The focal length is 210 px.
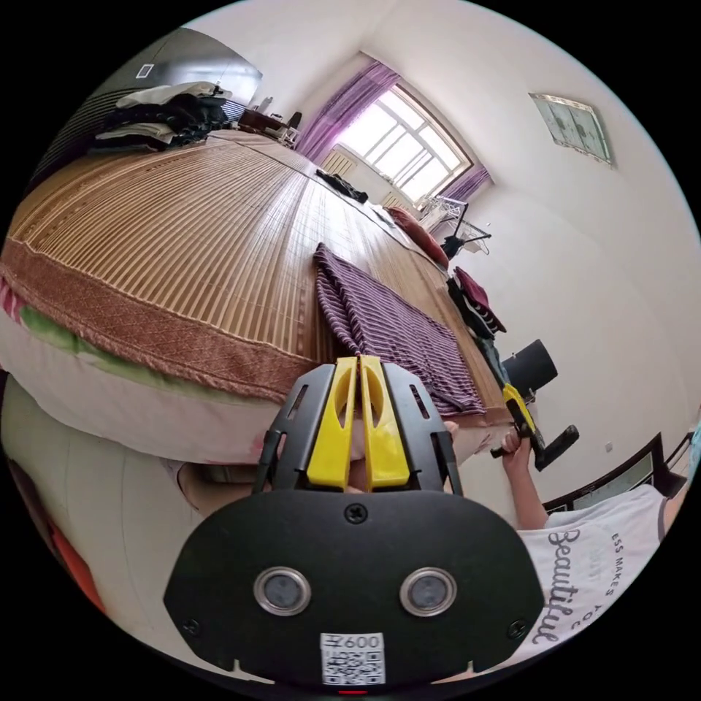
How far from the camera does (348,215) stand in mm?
796

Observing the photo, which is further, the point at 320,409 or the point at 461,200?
the point at 461,200

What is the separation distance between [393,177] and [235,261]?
4.417 metres

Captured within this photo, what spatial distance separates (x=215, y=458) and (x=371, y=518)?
10.27 inches

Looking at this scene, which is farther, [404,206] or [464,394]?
[404,206]

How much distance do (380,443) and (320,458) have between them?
2.3 cm

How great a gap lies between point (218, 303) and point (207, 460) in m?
0.203

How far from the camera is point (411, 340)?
51.5 centimetres

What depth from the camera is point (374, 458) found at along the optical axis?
6.8 cm

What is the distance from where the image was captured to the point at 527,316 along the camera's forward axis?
2.154 m

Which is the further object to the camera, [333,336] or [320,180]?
[320,180]

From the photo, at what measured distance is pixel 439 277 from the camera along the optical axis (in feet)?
3.901

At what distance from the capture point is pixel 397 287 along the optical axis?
0.667 metres

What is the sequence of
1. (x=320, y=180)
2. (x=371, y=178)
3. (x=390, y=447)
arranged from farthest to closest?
(x=371, y=178)
(x=320, y=180)
(x=390, y=447)

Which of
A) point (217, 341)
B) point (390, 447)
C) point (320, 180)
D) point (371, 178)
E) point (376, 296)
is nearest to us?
point (390, 447)

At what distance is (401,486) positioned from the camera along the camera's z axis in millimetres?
61

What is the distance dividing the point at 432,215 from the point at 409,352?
3.446 meters

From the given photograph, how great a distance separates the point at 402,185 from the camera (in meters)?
3.143

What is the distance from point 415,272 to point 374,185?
3.442 m

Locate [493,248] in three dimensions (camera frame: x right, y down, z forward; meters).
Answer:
(2.329, -1.817, 2.685)

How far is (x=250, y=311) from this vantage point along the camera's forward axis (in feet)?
0.812

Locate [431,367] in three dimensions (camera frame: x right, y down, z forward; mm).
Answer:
(196, 26, 505)

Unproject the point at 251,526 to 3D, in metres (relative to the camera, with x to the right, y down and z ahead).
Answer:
(-0.028, 0.046, 0.040)
